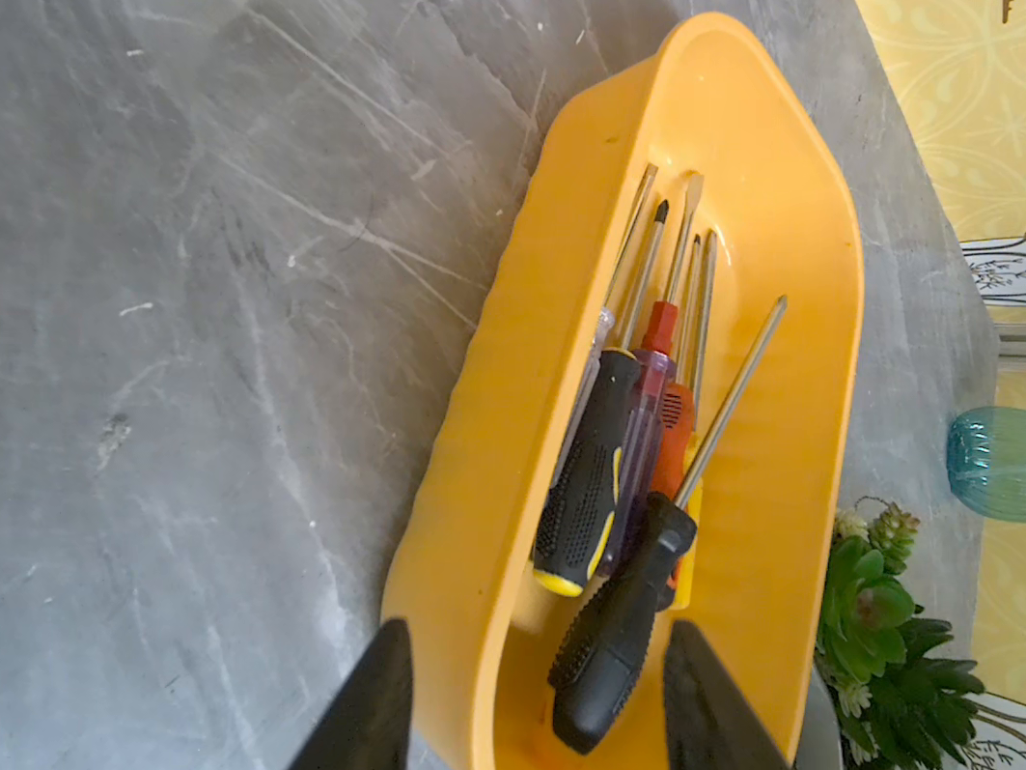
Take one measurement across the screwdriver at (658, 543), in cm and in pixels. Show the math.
True span ≈ 18.6 cm
Opposite edges: (561, 739), (782, 296)
Span in the image = √((782 - 561)² + (739 - 296)²) = 495 px
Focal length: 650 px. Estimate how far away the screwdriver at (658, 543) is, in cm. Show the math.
Depth = focal length · true span / span in the image = 650 · 18.6 / 495 = 24.4 cm
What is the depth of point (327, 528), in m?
0.185
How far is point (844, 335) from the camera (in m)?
0.282
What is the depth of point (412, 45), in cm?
21.1
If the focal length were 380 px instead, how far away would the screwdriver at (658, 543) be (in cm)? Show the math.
Depth = focal length · true span / span in the image = 380 · 18.6 / 495 = 14.3 cm
